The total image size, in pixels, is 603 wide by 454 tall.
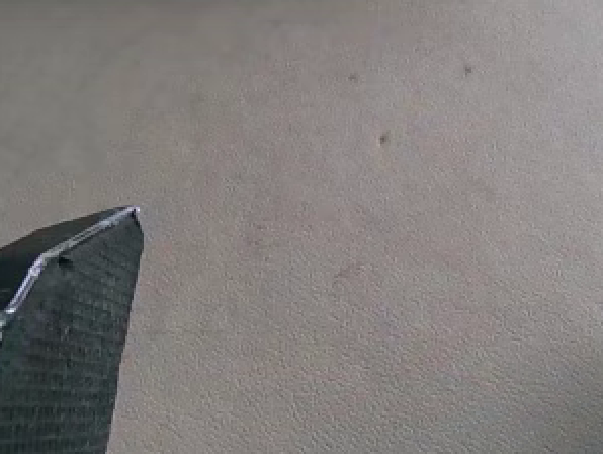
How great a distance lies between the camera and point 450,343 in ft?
0.378

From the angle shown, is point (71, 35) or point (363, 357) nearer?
point (363, 357)

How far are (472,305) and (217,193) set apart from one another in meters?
0.046

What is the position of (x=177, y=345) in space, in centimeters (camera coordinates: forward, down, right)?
(11.8, 1.7, -1.8)

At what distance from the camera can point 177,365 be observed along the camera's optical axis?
11.7 centimetres

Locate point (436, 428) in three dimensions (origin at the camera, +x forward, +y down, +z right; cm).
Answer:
(10.8, 2.7, 1.8)

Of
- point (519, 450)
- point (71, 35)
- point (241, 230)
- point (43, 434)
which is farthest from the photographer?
point (71, 35)

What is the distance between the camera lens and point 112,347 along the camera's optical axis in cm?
9.2

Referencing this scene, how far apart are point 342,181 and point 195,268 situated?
2.8 centimetres

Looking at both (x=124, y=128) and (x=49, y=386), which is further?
(x=124, y=128)

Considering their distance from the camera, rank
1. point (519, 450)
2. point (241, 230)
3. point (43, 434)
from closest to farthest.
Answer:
point (43, 434) < point (519, 450) < point (241, 230)

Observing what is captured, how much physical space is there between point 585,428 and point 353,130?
0.063 m

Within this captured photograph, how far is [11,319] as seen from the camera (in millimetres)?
71

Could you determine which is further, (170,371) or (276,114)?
(276,114)

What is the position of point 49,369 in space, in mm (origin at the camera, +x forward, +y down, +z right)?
(77, 13, -23)

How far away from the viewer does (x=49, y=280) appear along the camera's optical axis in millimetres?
78

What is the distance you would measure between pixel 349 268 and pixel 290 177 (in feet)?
0.069

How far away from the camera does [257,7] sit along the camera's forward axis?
0.538ft

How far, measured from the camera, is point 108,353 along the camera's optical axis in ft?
0.299

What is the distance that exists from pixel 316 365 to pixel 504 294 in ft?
0.098

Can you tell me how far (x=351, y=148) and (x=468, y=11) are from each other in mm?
44

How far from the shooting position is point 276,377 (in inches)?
4.51

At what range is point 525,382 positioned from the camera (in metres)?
0.111
